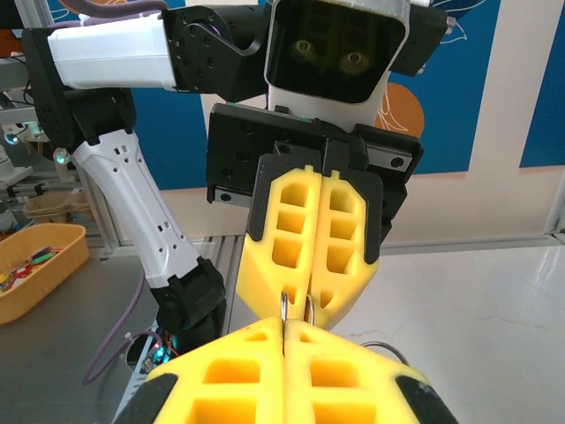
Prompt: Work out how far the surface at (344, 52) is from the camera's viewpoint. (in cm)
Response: Roughly 13 cm.

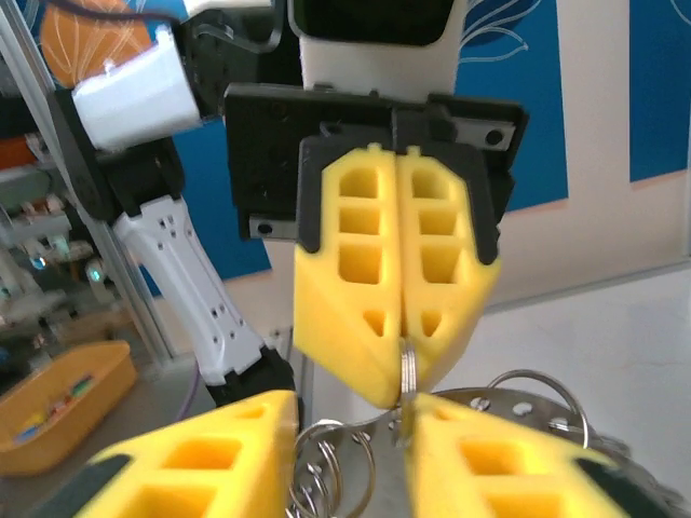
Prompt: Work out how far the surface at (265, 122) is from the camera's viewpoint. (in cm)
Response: Roughly 13 cm.

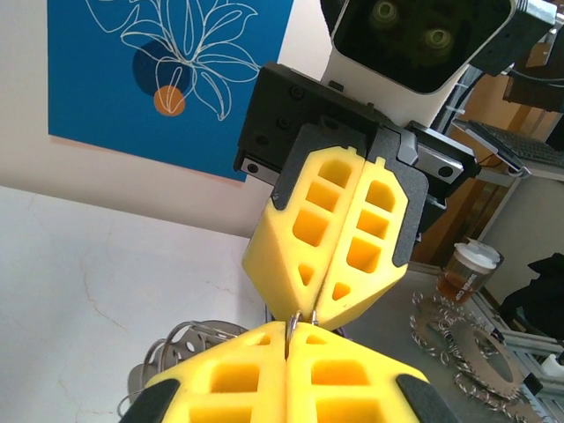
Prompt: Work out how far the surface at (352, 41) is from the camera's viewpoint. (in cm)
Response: Roughly 12 cm.

